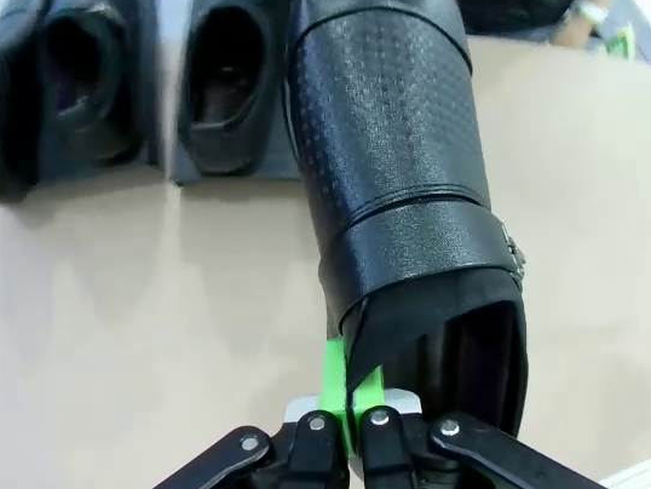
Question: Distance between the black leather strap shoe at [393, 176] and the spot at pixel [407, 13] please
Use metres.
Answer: Approximately 0.061 m.

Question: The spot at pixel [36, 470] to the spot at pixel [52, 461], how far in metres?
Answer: Approximately 0.027 m.

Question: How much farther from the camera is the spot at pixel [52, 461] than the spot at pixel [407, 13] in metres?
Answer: Approximately 0.225 m.

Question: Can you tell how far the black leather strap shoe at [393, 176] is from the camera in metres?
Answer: Approximately 0.121 m.

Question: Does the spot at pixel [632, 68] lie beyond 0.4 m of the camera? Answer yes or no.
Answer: Yes.

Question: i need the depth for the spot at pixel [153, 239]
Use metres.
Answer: Approximately 0.432 m.

